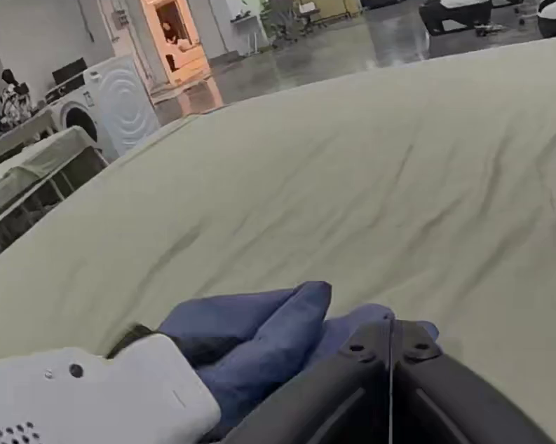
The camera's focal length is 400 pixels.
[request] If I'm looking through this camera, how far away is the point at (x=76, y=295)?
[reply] 0.61 m
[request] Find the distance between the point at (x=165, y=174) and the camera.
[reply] 0.97 m
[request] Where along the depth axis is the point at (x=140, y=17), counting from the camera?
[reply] 7.32 m
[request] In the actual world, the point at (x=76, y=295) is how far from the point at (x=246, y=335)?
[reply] 0.45 m
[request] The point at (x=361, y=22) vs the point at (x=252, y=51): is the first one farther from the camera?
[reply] no
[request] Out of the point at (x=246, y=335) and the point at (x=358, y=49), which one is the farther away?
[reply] the point at (x=358, y=49)
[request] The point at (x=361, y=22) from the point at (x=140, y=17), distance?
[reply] 4.60 m
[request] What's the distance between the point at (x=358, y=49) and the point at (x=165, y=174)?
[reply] 3.95 m
